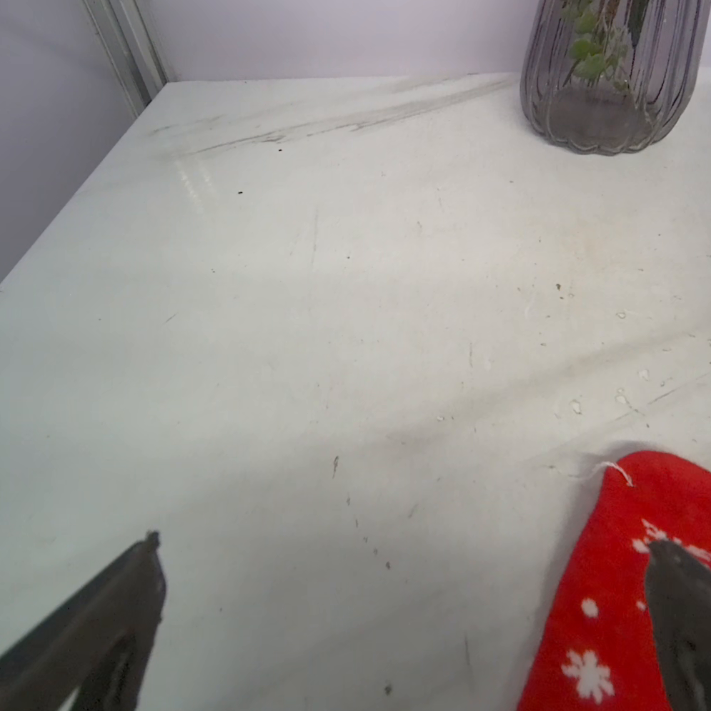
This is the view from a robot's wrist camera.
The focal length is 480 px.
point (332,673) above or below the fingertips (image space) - below
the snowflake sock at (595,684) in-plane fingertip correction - 0.051 m to the right, then 0.062 m down
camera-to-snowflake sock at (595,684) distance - 0.133 m
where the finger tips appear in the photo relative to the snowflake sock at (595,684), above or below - above
